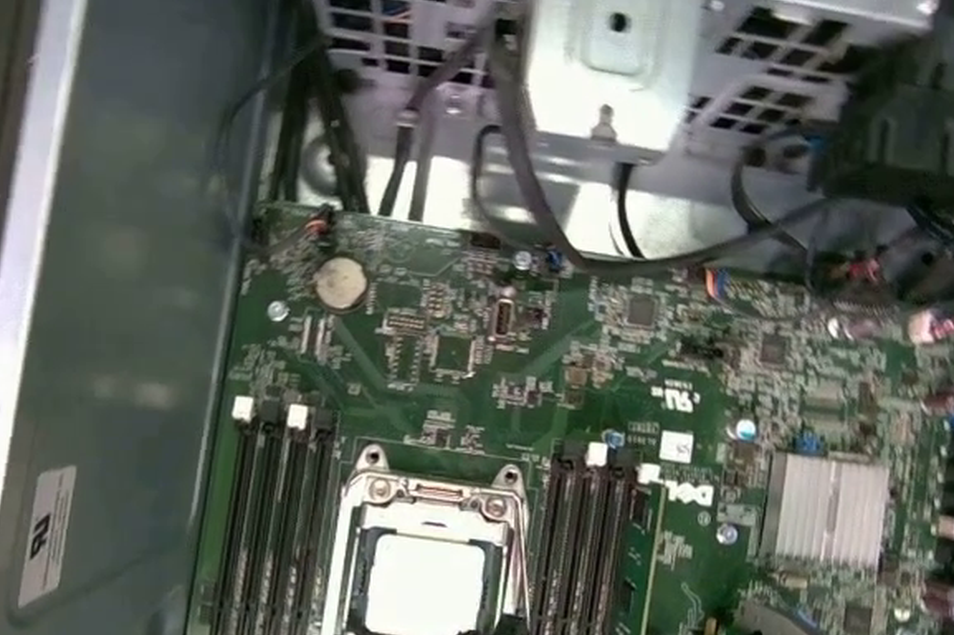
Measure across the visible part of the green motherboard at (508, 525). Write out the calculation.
True size ≈ 30.1 cm
Endpoints: (209, 483), (922, 585)
Size in pixels = √((922 - 209)² + (585 - 483)²) = 720 px
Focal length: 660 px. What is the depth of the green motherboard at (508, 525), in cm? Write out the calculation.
Distance = focal length · true size / size in pixels = 660 · 30.1 / 720 = 27.6 cm
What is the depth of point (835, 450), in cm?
27.4
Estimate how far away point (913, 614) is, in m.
0.275
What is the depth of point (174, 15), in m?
0.173
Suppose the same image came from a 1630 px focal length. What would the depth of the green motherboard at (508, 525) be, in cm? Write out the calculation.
Distance = focal length · true size / size in pixels = 1630 · 30.1 / 720 = 68.1 cm
